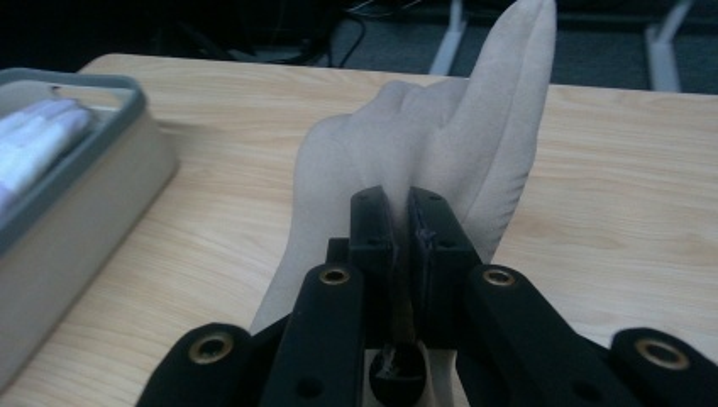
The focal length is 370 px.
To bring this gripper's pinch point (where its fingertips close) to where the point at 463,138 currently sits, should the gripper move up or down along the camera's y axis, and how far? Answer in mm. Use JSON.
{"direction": "up", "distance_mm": 31}

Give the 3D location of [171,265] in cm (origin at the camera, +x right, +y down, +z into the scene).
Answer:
(-15.3, 5.1, 30.1)

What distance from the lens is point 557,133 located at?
1.121ft

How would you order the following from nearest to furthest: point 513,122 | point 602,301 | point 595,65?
point 513,122, point 602,301, point 595,65

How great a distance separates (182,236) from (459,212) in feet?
0.87

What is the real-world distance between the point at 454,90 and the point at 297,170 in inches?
3.05

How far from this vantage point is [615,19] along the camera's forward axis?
1469 mm

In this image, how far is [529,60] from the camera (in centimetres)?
13.9

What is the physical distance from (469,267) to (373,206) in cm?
3.2

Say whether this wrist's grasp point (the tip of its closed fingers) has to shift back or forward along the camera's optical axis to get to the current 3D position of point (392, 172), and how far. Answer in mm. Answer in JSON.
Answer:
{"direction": "forward", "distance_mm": 25}

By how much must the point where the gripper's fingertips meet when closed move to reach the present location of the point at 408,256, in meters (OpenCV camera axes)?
(0.004, 0.008, -0.016)

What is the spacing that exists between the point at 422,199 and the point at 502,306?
4.5 cm

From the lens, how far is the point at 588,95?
36.8 cm

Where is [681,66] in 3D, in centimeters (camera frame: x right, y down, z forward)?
(113.2, -47.7, 128.2)

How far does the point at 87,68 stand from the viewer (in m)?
0.53

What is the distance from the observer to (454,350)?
0.270 ft

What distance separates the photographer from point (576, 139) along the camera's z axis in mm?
334

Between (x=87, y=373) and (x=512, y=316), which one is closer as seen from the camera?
(x=512, y=316)

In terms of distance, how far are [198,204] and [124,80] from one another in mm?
124

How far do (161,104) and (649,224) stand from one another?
51.0 cm

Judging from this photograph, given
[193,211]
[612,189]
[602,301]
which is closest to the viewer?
[602,301]

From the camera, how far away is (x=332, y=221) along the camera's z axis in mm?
135

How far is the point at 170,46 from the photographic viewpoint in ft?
4.32

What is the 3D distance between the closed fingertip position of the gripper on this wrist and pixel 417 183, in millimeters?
31

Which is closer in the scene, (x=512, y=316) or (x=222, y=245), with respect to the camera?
(x=512, y=316)

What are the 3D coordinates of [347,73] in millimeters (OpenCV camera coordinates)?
(-13, -156, 444)

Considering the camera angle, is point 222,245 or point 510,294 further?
point 222,245
